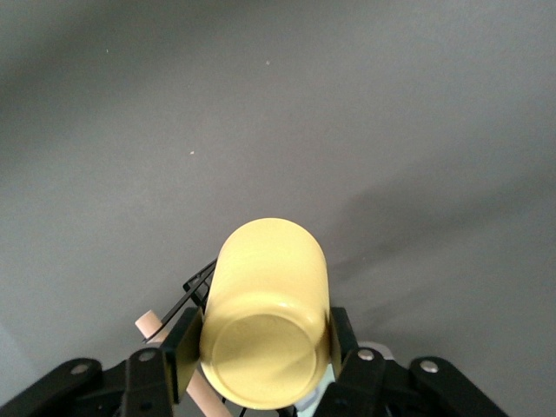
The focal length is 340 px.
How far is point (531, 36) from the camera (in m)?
0.326
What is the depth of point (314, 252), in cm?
18.8
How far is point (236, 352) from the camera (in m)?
0.140
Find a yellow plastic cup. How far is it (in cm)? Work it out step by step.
Pixel: (265, 349)
Endpoints: (206, 313), (328, 313)
Span in pixels = 328 - 206 = 122 px
True span ≈ 5.3 cm
Distance = focal length * true span / span in pixels = 340 * 5.3 / 122 = 14.8 cm
